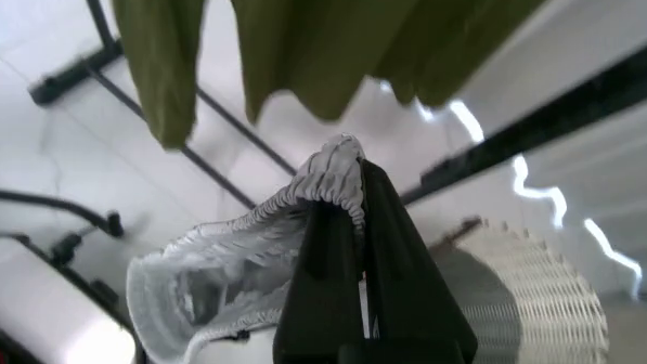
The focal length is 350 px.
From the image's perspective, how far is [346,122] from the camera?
3.425 ft

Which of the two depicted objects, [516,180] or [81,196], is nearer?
[81,196]

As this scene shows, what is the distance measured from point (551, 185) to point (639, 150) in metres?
0.28

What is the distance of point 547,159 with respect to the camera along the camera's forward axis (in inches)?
43.53

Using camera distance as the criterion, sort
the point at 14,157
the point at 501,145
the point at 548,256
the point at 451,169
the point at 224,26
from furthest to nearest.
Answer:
1. the point at 224,26
2. the point at 14,157
3. the point at 548,256
4. the point at 451,169
5. the point at 501,145

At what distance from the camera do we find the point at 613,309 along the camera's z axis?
42.60 inches

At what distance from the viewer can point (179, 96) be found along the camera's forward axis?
462 millimetres

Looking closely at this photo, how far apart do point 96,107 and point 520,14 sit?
0.88m

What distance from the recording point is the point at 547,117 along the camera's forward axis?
337 millimetres

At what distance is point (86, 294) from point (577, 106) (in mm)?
651

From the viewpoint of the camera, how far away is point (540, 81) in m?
0.94

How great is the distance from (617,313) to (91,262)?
144.1 centimetres

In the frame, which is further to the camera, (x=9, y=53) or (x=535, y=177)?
(x=535, y=177)

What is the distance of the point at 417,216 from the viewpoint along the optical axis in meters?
1.03

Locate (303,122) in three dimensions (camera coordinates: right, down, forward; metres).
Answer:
(-0.054, -0.168, 0.996)

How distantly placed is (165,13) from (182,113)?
7.18 inches

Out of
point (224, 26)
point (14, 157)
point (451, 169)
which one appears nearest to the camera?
point (451, 169)

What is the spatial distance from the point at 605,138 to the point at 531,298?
58.6cm

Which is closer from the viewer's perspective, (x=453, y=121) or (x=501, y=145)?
(x=501, y=145)

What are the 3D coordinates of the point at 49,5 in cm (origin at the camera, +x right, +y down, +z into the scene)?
(-68.6, -44.1, 86.4)

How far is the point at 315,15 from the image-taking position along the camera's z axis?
0.39 meters

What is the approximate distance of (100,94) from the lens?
0.84 metres

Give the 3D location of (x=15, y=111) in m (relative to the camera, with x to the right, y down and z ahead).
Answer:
(-0.682, -0.157, 0.767)
